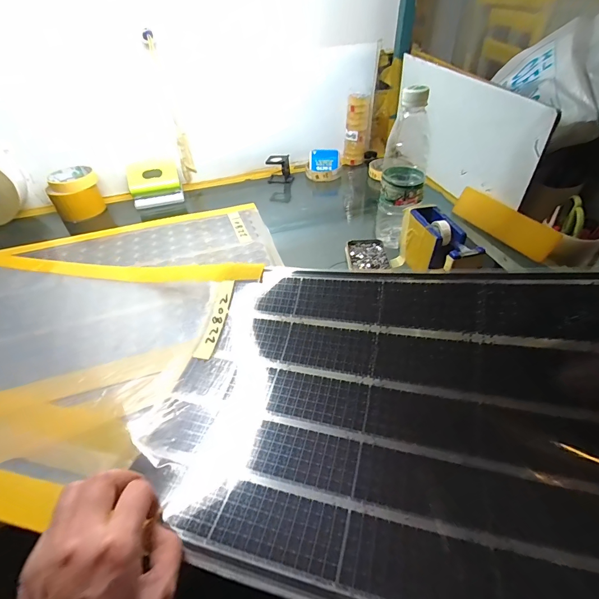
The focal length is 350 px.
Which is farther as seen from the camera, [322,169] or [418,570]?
[322,169]

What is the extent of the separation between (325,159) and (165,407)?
64.8 cm

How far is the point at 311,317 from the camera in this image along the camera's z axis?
1.354 feet

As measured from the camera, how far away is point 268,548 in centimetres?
25.9

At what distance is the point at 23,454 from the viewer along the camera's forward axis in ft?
1.074

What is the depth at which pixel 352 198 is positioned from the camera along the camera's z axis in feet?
3.074

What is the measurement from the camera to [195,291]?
19.32 inches

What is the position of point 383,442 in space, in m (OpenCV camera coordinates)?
(0.077, 0.132, 0.319)

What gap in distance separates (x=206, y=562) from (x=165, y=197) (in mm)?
670

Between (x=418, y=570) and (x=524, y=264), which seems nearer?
(x=418, y=570)

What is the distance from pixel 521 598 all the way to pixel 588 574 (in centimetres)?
5.0

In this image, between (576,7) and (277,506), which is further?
(576,7)

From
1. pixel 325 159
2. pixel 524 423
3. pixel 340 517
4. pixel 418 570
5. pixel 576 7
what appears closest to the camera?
pixel 418 570

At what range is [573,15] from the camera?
1.844ft

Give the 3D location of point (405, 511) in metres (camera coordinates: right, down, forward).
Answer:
(0.084, 0.167, 0.272)

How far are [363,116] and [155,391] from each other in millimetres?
746

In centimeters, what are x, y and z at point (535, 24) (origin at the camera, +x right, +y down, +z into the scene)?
(43.9, -51.3, 64.3)

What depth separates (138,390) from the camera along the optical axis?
37.8 cm

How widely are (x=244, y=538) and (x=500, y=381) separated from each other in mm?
268

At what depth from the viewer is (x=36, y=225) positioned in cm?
77.9

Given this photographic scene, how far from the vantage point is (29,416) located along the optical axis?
0.356 meters

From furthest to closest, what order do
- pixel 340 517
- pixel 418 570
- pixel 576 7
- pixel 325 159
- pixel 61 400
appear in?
pixel 325 159 → pixel 576 7 → pixel 61 400 → pixel 340 517 → pixel 418 570

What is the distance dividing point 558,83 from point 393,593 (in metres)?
0.711
